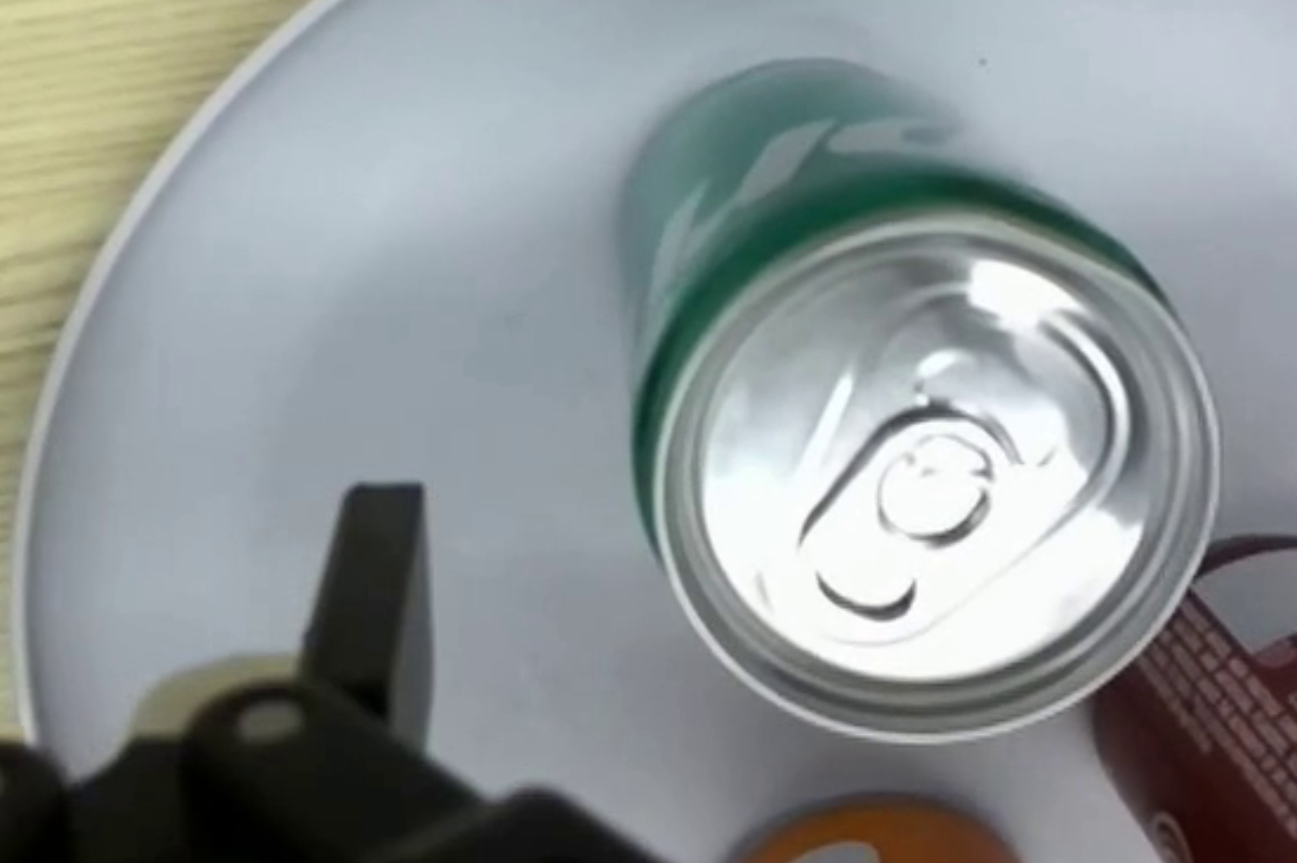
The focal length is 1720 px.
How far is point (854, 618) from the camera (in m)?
0.168
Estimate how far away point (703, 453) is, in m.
0.163
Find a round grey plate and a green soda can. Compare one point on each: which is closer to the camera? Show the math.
Round grey plate: pixel (1227, 69), depth ≈ 25.6 cm
Green soda can: pixel (923, 399), depth ≈ 16.1 cm
Comparison: 16.1 < 25.6
Answer: green soda can
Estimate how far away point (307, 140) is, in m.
0.252
